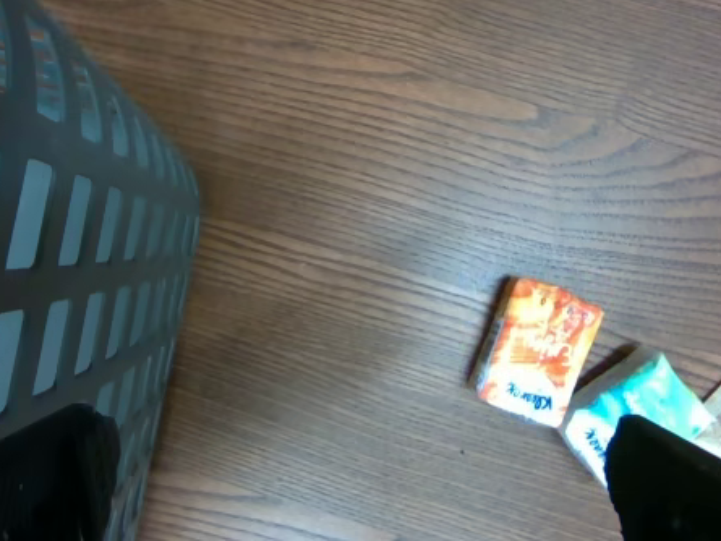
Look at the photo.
Query: Is the black slotted basket at 18,258 closer to the left or right edge of the photo?
Result: Left.
Query: If the camera panned right, would the orange pack's distance from the centre of the view grow?
Result: No.
